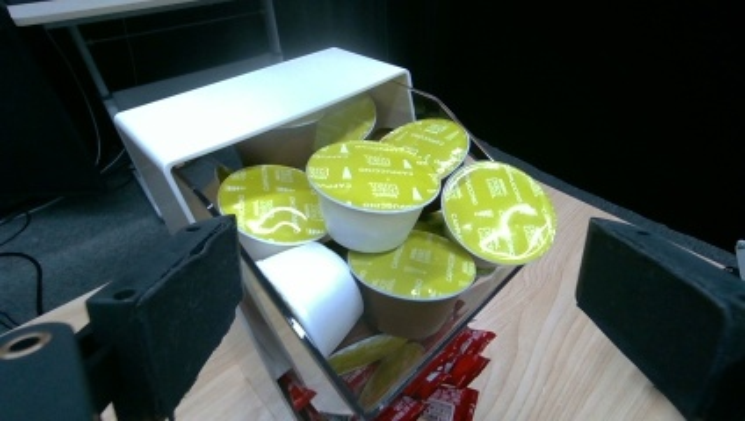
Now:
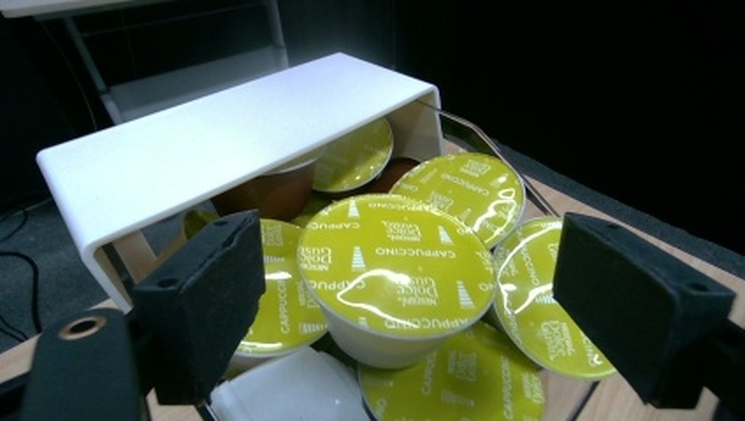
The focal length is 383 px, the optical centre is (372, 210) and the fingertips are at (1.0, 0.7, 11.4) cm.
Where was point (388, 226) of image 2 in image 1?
[368, 157]
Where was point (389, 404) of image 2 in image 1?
[368, 273]
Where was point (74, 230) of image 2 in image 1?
[151, 157]
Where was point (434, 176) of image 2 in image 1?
[406, 135]
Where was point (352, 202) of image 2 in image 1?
[343, 144]
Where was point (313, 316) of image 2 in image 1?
[316, 225]
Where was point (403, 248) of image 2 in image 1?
[377, 169]
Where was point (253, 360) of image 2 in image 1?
[275, 249]
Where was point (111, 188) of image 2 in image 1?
[172, 132]
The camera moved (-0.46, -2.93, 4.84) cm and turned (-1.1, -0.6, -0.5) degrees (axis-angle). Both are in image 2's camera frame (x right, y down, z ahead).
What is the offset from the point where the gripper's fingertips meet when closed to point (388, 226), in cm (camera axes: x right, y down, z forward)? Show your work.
Same point in image 1: (368, 157)
Lens distortion: small
Without the rotation = (368, 157) rotated by (1.1, 0.6, 0.5) degrees = (373, 149)
Parallax in y = 149 - 226 = -77 px
Pixels from centre = 149 - 210 = -61 px
Depth = (focal length * move down - pixels from centre * move ahead) / parallax = (383 * (-2.93) - (-61) * 4.84) / (-77) = (-1122.19 - (-295.24)) / (-77) = -826.95 / (-77) = 10.7 cm
Right of the camera = (x - centre x) * depth / focal length = (388 - 372) * 10.7 / 383 = 0.4 cm
Down from the camera = (y - centre y) * depth / focal length = (226 - 210) * 10.7 / 383 = 0.4 cm
From the fingertips = (right, down, depth) - fingertips = (0.4, 0.4, 10.7) - (1.0, 0.7, 11.4) = (-0.6, -0.3, -0.7) cm
Between the fingers? yes
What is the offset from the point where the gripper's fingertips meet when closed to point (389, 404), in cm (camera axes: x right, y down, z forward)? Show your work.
Same point in image 1: (368, 273)
Lens distortion: small
Without the rotation = (368, 273) rotated by (1.1, 0.6, 0.5) degrees = (372, 265)
Parallax in y = 265 - 404 = -139 px
Pixels from centre = 265 - 210 = 55 px
Depth = (focal length * move down - pixels from centre * move ahead) / parallax = (383 * (-2.93) - 55 * 4.84) / (-139) = (-1122.19 - 266.2) / (-139) = -1388.39 / (-139) = 10.0 cm
Right of the camera = (x - centre x) * depth / focal length = (389 - 372) * 10.0 / 383 = 0.4 cm
Down from the camera = (y - centre y) * depth / focal length = (404 - 210) * 10.0 / 383 = 5.1 cm
From the fingertips = (right, down, depth) - fingertips = (0.4, 5.1, 10.0) - (1.0, 0.7, 11.4) = (-0.6, 4.4, -1.4) cm
Between the fingers? no
